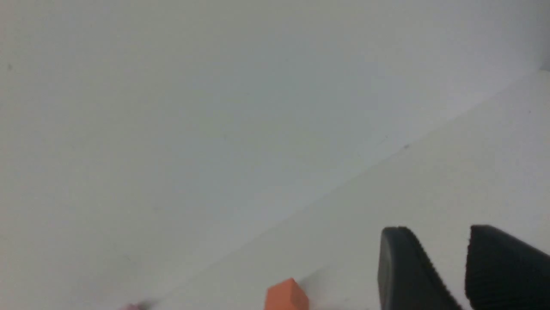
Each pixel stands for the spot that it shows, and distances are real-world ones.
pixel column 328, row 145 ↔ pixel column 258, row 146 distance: 104 mm.
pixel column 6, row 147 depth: 539 mm.
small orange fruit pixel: No small orange fruit in this image.
